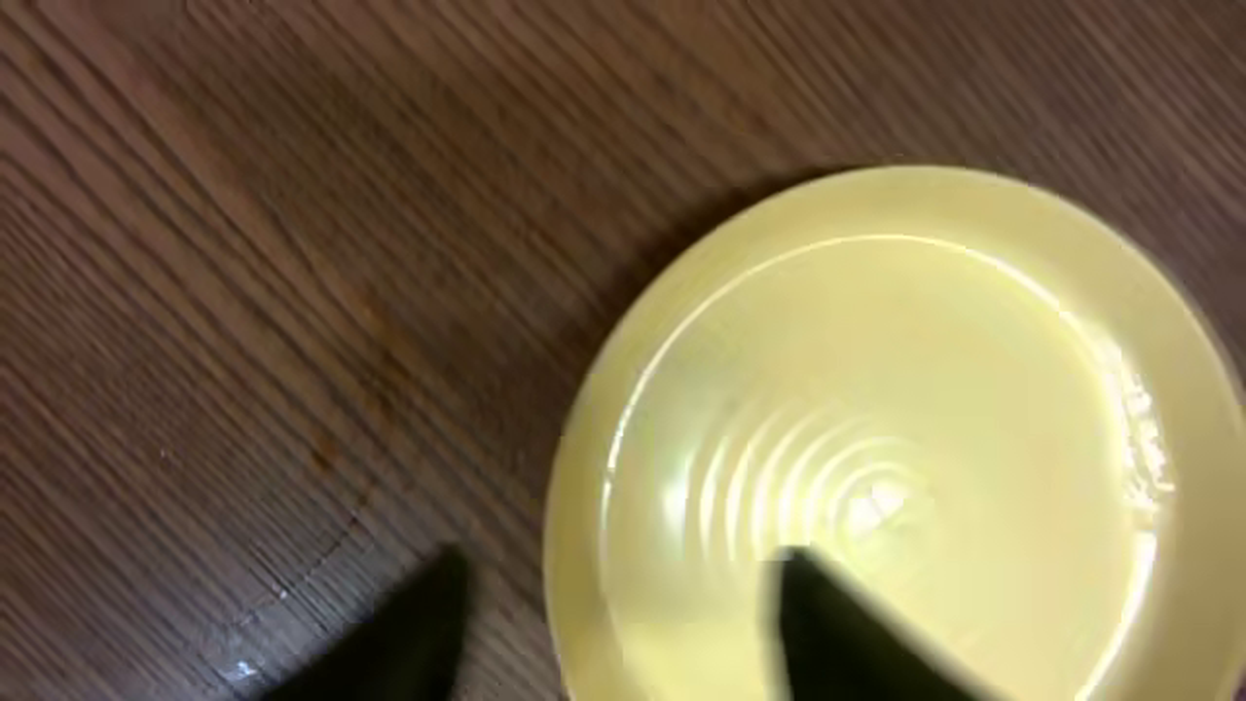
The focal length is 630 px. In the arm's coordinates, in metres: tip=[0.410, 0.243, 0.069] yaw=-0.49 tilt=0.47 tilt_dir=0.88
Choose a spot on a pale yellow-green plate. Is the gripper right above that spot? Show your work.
Pale yellow-green plate: pixel (879, 429)
Going straight down, the gripper lands at: (596, 493)
Error right in the image ≈ 0.071 m
Error up in the image ≈ 0.016 m
Image right, in the arm's axes = (cos(yaw), sin(yaw)) = (cos(-0.49), sin(-0.49)) = (0.882, -0.471)
Image up, in the arm's axes = (-sin(yaw), cos(yaw)) = (0.471, 0.882)
Move = error right × image right + error up × image up = 0.071 × (0.882, -0.471) + 0.016 × (0.471, 0.882) = (0.070, -0.019) m
New position = tip + move = (0.410, 0.243) + (0.070, -0.019) = (0.480, 0.224) m
Length of the move = √(0.070² + (-0.019)²) = 0.073 m
Lined up (within 0.02 m)? 0.073 ≥ 0.02, so no
